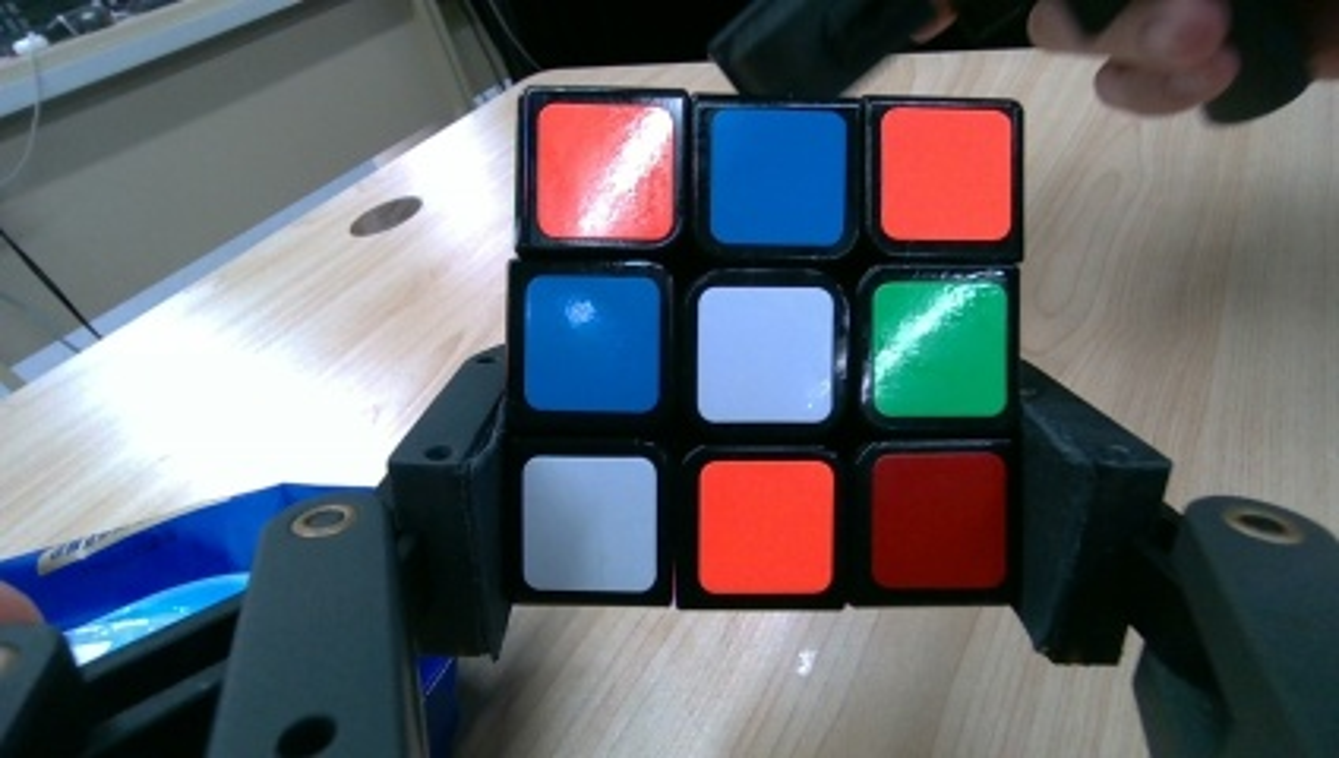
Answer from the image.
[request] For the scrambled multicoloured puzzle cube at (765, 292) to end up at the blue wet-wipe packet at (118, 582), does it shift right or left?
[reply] left
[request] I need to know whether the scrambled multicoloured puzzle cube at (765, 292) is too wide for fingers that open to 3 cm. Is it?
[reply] yes
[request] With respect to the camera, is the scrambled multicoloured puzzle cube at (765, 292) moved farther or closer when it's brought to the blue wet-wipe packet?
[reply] farther
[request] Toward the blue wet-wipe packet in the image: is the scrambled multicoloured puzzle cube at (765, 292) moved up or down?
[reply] down
